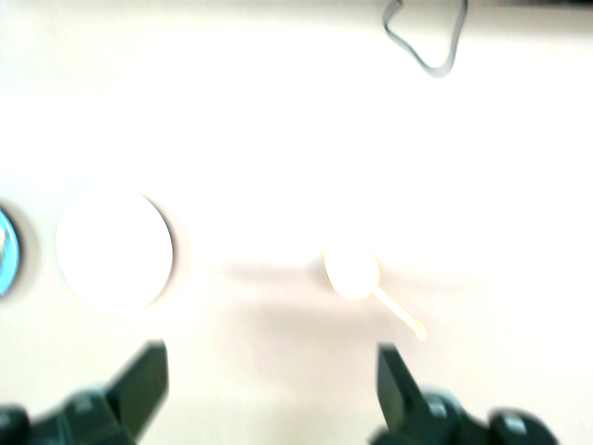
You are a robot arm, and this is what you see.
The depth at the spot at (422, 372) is 61.5 centimeters.
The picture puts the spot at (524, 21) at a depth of 57.9 centimeters.
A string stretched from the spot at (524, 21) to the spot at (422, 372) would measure 60.6 centimeters.
